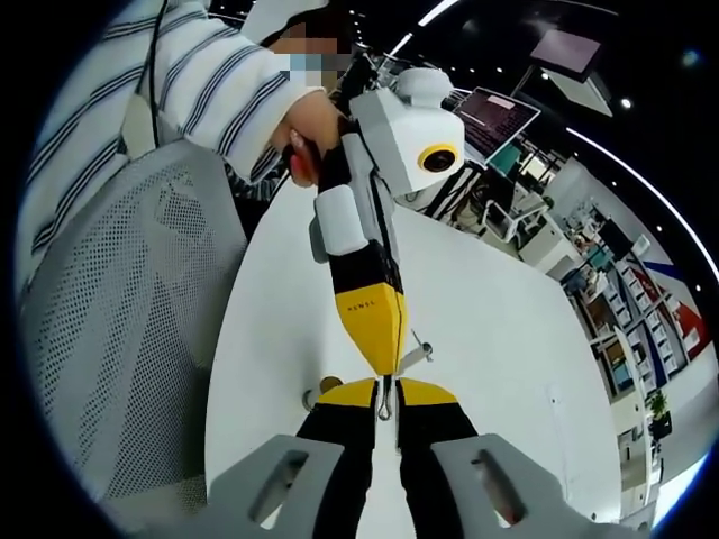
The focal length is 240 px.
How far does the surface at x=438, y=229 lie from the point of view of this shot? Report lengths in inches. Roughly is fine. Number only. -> 22
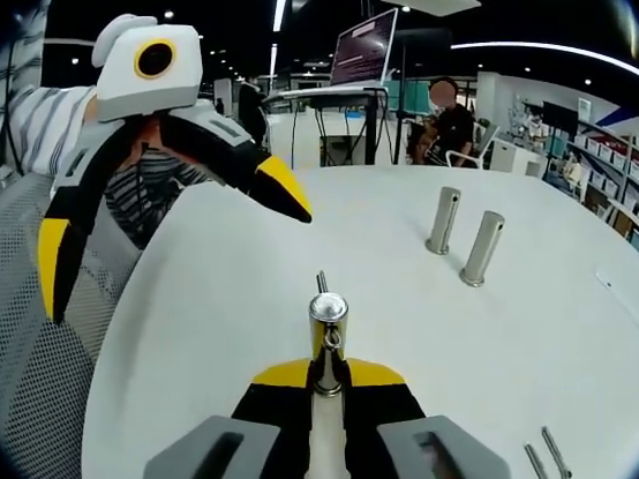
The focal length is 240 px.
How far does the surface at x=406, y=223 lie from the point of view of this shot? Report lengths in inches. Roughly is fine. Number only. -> 11
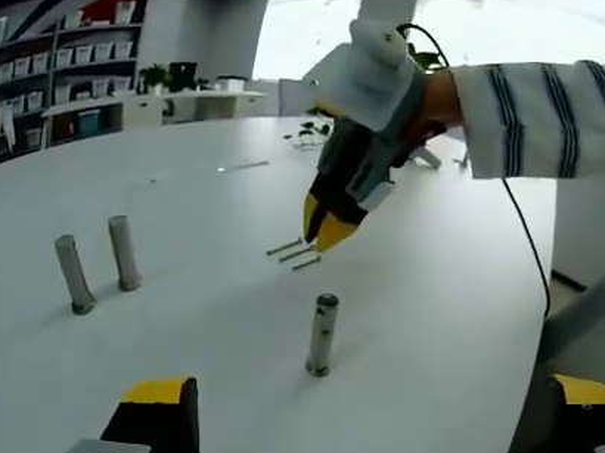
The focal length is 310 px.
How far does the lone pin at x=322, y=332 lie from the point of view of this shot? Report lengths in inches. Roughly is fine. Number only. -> 7
